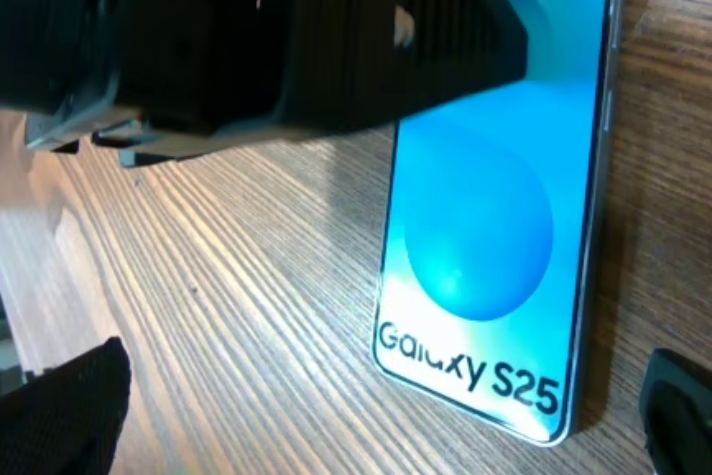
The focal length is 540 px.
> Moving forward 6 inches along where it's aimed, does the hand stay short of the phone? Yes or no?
no
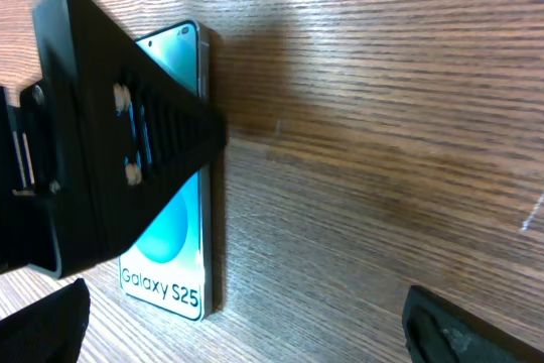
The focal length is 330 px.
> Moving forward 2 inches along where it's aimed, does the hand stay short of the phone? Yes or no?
yes
